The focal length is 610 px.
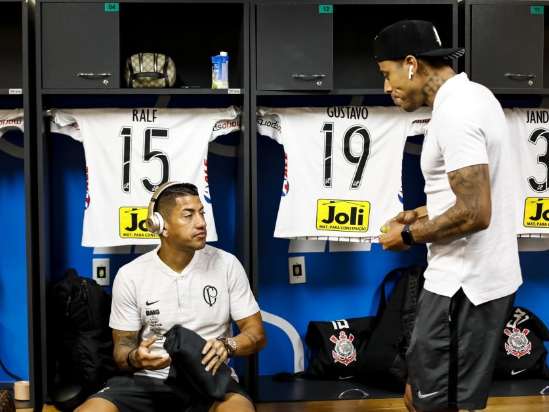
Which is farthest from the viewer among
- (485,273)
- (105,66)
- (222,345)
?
(105,66)

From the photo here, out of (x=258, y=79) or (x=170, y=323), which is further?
(x=258, y=79)

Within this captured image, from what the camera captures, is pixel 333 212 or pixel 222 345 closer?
pixel 222 345

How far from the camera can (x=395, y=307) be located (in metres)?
3.23

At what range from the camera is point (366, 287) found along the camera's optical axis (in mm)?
3436

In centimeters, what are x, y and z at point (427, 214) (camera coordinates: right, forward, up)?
(48, 192, -3)

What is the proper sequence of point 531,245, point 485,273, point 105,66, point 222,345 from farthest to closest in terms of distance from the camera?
point 531,245 > point 105,66 > point 222,345 > point 485,273

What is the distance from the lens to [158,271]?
2.40m

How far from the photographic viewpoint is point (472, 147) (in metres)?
1.58

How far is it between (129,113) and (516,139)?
1973 mm

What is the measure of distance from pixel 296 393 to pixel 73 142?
176 cm

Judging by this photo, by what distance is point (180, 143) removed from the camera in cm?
303

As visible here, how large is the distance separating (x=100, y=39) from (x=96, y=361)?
150 cm

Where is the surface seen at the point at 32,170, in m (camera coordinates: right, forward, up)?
(-1.15, 2.91, 0.17)

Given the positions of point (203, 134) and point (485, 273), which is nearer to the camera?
point (485, 273)

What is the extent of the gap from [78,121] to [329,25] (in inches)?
51.5

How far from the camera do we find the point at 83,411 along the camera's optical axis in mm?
2099

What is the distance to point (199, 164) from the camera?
9.93 ft

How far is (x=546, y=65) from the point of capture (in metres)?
3.45

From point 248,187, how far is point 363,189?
1.99ft

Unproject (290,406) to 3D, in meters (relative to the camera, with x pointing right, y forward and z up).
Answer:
(0.07, 2.86, -0.94)

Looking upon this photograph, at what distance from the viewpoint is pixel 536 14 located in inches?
117

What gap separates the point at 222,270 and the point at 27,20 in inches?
59.1
